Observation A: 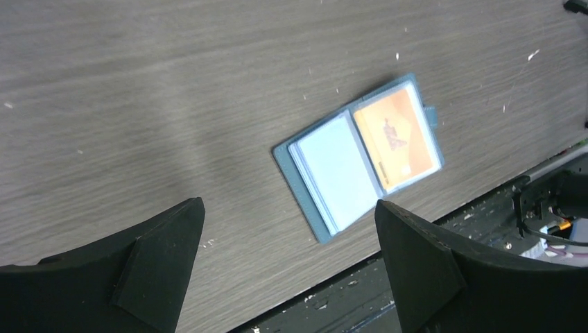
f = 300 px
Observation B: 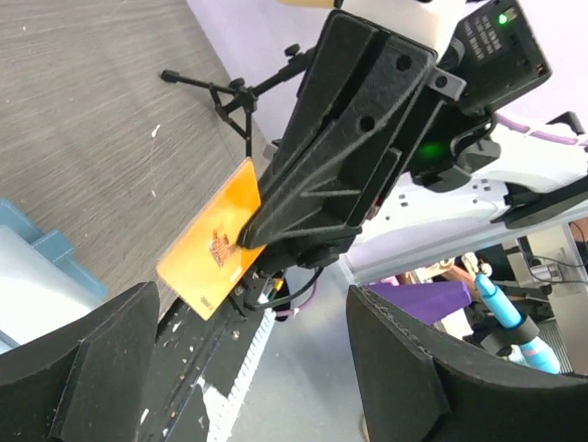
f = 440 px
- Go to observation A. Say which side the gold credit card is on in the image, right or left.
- Right
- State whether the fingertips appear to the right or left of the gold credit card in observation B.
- Right
